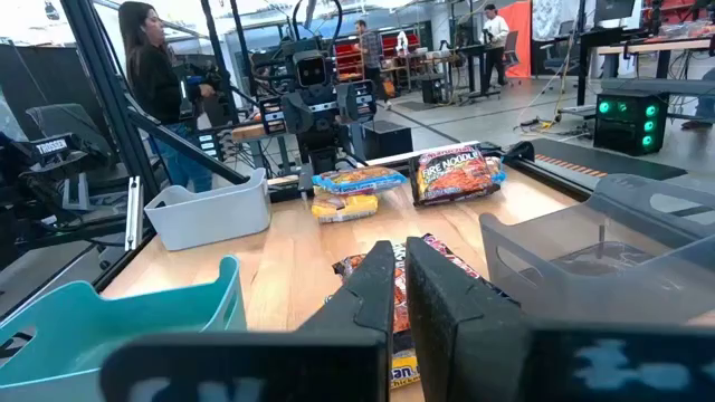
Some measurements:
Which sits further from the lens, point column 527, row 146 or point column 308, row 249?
Point column 527, row 146, it's more distant.

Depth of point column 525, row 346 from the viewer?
About 4.1 centimetres.

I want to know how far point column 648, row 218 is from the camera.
Maybe 38.1 centimetres.

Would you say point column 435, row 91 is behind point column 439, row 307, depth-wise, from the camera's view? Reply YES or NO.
YES

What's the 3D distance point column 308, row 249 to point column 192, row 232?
The distance is about 21.1 centimetres.

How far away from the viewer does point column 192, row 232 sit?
Point column 192, row 232 sits about 60.0 centimetres away.

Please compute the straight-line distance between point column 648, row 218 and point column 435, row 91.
It comes to 536.0 centimetres.

